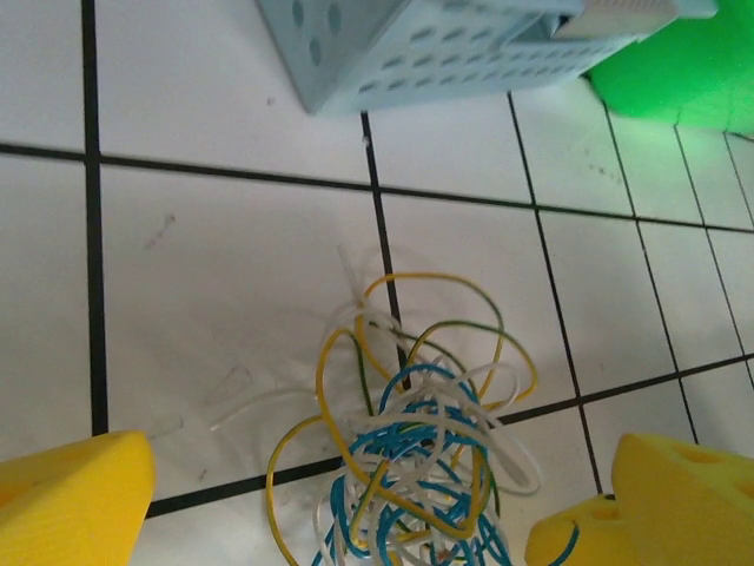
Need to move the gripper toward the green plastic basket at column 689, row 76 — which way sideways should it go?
right

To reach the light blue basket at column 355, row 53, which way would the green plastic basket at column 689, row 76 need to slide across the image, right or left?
left

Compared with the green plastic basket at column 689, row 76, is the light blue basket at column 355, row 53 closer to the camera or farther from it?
closer

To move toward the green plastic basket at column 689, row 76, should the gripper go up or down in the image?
up

